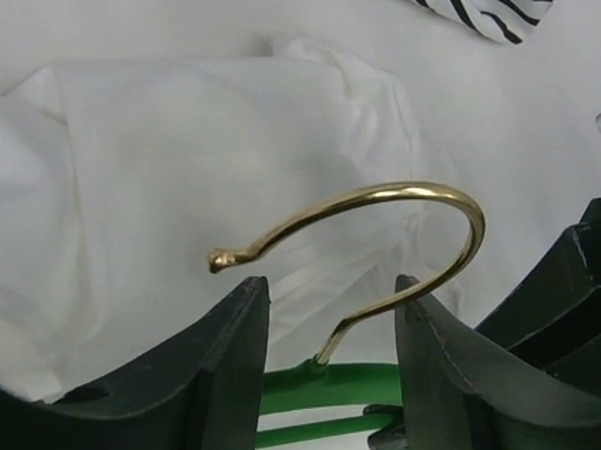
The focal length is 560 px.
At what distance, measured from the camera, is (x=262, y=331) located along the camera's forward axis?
13.0cm

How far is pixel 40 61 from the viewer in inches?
9.78

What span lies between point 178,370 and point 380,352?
0.251 m

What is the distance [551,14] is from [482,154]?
0.142m

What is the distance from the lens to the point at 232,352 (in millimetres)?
98

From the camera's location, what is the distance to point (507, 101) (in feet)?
1.272

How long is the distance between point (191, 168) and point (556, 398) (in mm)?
199

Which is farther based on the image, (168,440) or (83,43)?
(83,43)

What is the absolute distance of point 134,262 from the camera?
235 mm

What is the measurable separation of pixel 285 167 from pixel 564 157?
26.0 centimetres

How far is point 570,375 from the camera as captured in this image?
0.162 metres

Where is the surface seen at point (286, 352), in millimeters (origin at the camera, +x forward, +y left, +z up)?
(294, 7, -67)

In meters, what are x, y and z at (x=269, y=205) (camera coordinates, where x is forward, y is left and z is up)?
(0.268, 0.014, 0.009)

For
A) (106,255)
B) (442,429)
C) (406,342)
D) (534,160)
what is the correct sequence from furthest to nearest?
(534,160)
(106,255)
(406,342)
(442,429)

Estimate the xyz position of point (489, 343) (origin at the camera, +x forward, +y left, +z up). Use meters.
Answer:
(0.096, -0.033, -0.021)

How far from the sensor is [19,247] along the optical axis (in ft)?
0.649

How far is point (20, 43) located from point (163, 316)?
0.440 ft

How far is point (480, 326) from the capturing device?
0.198 meters

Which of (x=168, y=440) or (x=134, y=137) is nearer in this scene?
(x=168, y=440)

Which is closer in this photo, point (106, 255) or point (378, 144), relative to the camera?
point (106, 255)

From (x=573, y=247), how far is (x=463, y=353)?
0.088m

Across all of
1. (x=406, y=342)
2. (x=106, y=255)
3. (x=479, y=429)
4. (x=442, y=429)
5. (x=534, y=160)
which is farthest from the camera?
(x=534, y=160)

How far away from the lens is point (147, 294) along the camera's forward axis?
238 mm
